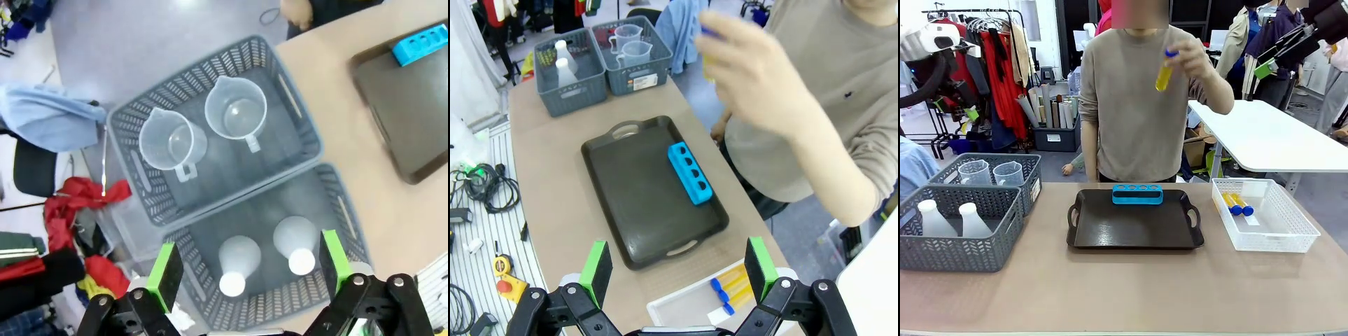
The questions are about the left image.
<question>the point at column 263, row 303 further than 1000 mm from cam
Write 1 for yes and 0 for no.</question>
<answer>0</answer>
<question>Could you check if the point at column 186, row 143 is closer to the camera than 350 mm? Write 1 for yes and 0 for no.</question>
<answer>0</answer>
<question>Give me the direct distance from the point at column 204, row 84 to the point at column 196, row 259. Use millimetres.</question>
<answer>about 339 mm</answer>
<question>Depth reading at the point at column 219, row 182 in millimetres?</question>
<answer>about 500 mm</answer>
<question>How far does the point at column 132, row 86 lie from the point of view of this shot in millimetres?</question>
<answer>about 1507 mm</answer>
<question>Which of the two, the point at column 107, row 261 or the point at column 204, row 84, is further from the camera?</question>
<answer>the point at column 107, row 261</answer>
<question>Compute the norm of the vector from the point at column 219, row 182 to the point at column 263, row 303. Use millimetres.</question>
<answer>about 256 mm</answer>
